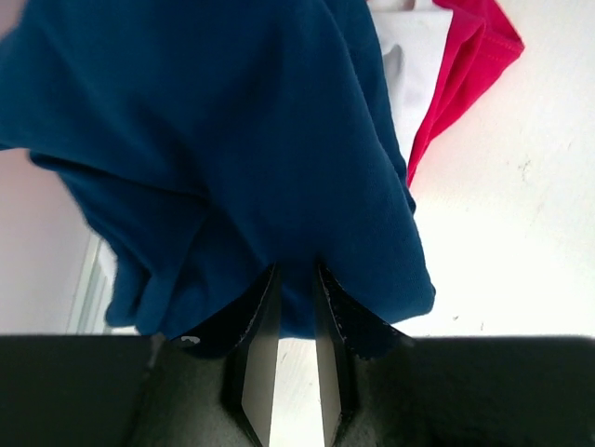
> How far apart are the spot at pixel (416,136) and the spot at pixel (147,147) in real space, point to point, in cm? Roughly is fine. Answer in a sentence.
Going straight from the spot at pixel (416,136) to the spot at pixel (147,147) covers 14 centimetres.
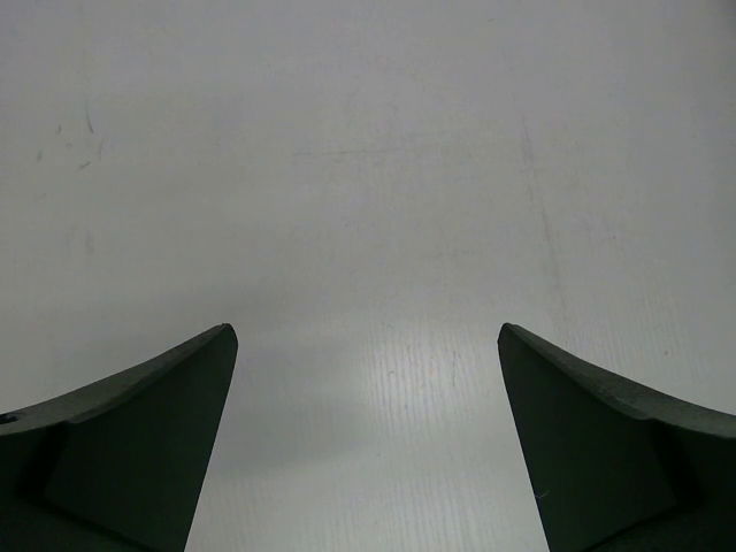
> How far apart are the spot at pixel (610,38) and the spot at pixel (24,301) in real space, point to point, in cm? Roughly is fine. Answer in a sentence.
Going straight from the spot at pixel (610,38) to the spot at pixel (24,301) covers 51 centimetres.
